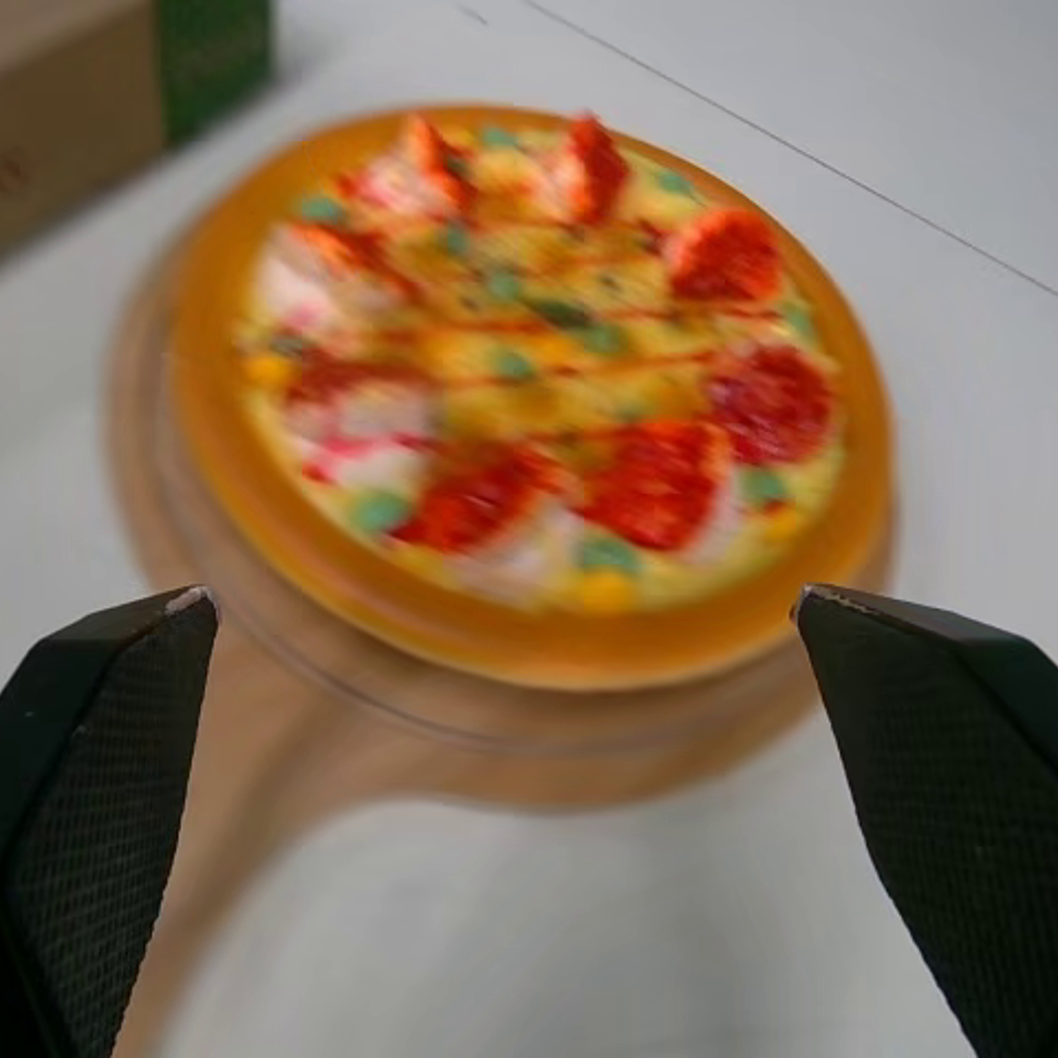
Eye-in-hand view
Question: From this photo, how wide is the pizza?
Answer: 14.1 cm

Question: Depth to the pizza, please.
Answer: 19.4 cm

